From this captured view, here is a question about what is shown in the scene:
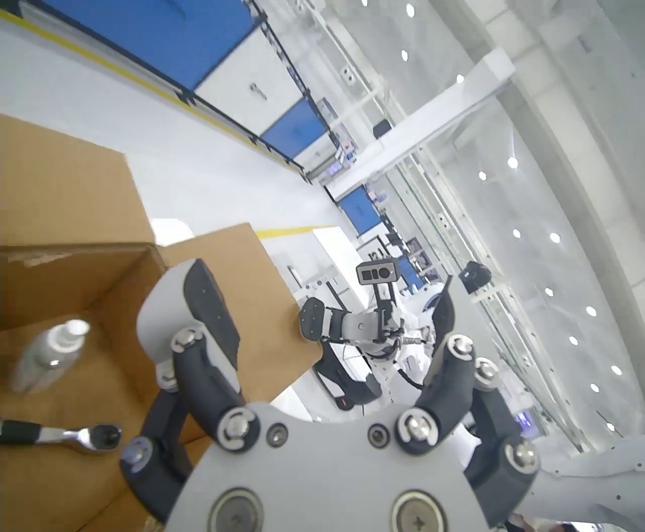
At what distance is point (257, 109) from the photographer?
3.177 metres

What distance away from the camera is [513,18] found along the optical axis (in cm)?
524.1

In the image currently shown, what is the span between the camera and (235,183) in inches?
97.37

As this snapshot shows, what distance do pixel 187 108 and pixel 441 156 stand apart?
7.337m

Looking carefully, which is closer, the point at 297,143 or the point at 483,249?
the point at 297,143

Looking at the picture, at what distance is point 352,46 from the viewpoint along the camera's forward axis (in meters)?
6.924

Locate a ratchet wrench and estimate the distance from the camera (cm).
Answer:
(76, 436), 22.0 cm

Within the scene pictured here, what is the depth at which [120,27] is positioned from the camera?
155.3 centimetres

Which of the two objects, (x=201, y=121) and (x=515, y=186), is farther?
(x=515, y=186)

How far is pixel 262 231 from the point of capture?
244.7cm

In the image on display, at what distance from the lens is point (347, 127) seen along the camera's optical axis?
7807mm

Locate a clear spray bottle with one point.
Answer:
[48,355]

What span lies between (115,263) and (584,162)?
8.507 metres

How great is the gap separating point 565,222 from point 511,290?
8.005 feet

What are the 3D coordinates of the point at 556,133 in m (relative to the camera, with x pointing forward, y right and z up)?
(5.442, 5.589, 3.276)

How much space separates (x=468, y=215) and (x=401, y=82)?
448.8 cm

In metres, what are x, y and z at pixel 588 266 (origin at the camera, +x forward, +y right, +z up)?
(6.165, 7.226, -0.020)

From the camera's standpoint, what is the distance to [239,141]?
326.3 centimetres

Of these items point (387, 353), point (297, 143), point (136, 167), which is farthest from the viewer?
point (297, 143)
